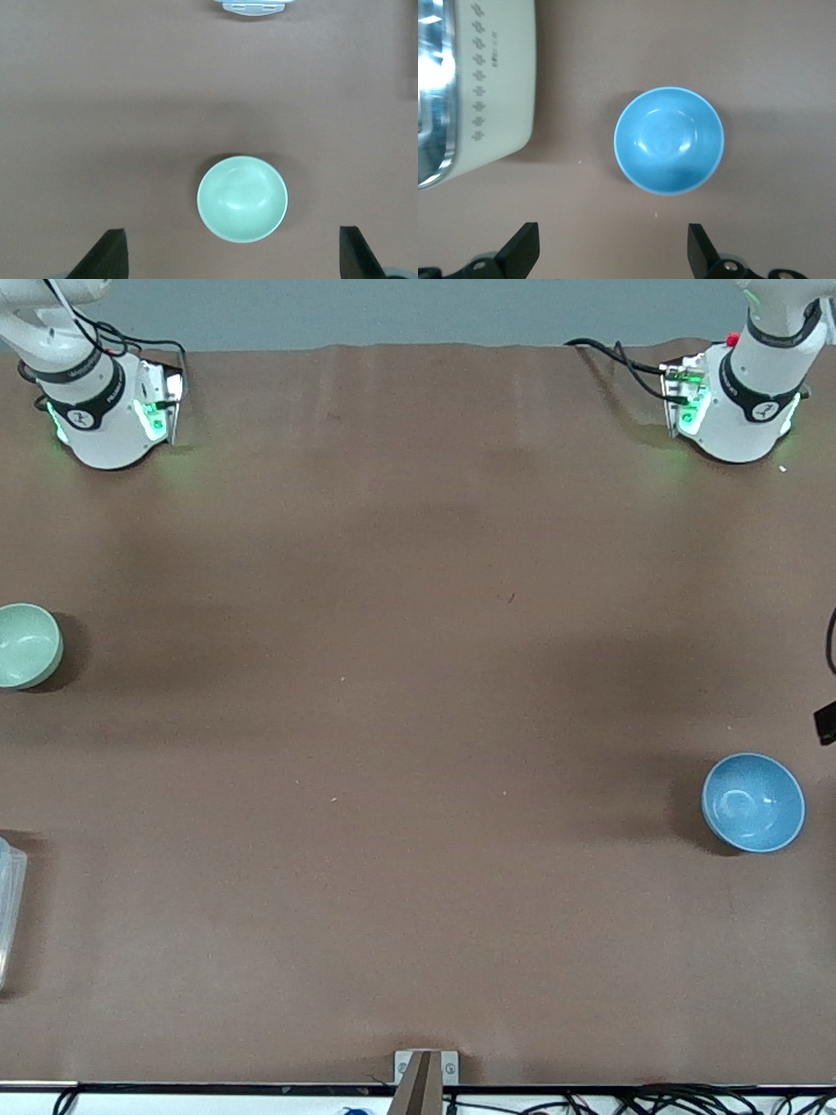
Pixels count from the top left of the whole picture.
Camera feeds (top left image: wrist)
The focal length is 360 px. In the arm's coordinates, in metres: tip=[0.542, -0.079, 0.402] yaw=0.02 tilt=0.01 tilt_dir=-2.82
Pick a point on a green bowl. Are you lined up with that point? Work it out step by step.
Green bowl: pixel (243, 200)
Where the gripper would land: (251, 109)
Offset right in the picture ≈ -0.014 m
Offset up in the picture ≈ -0.147 m
Picture right, in the arm's axes = (cos(yaw), sin(yaw)) = (cos(0.02), sin(0.02)) = (1.000, 0.020)
Picture up, in the arm's axes = (-sin(yaw), cos(yaw)) = (-0.020, 1.000)
Move = offset right × picture right + offset up × picture up = -0.014 × (1.000, 0.020) + (-0.147) × (-0.020, 1.000) = (-0.011, -0.147) m
New position = tip + move = (0.542, -0.079) + (-0.011, -0.147) = (0.531, -0.226) m
Distance to move = √((-0.011)² + (-0.147)²) = 0.147 m
Lined up (within 0.02 m)? 0.147 ≥ 0.02, so no
